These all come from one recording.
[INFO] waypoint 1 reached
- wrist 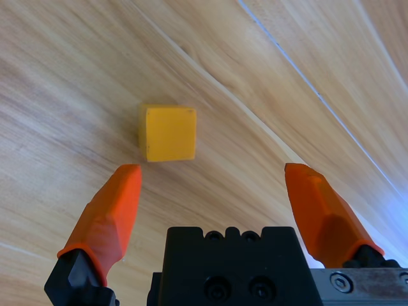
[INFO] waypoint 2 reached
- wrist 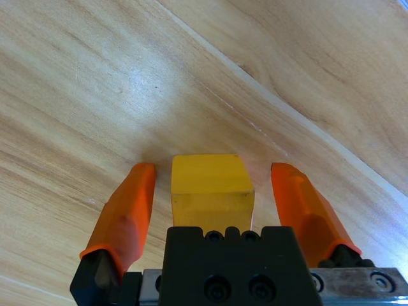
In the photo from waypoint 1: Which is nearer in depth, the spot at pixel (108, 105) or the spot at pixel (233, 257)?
The spot at pixel (233, 257)
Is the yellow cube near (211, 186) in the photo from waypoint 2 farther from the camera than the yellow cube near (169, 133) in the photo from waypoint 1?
No
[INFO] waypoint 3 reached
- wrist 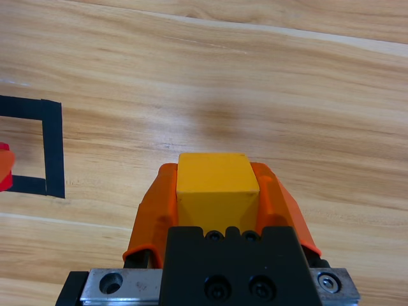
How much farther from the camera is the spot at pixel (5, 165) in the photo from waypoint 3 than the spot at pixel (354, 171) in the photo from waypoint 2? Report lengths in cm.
3.9 cm
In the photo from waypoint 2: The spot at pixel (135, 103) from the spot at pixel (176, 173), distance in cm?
About 4.3 cm
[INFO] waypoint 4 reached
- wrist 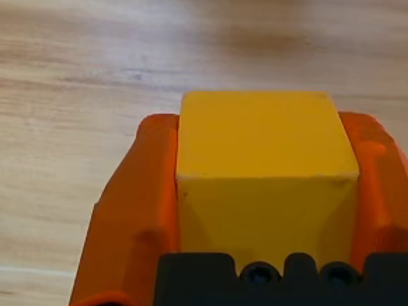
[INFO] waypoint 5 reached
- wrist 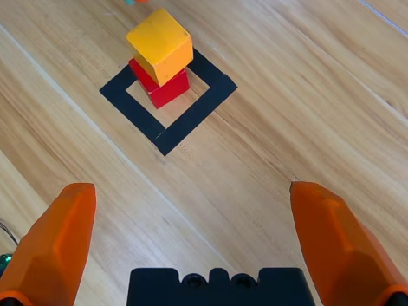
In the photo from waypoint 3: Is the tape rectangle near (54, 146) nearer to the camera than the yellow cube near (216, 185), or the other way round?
The yellow cube
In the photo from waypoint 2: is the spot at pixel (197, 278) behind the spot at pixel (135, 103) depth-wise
No
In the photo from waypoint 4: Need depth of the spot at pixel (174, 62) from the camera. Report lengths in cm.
About 22.2 cm
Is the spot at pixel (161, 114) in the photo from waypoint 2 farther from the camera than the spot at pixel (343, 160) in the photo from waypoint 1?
No
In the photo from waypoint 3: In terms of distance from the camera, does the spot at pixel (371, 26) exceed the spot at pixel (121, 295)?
Yes
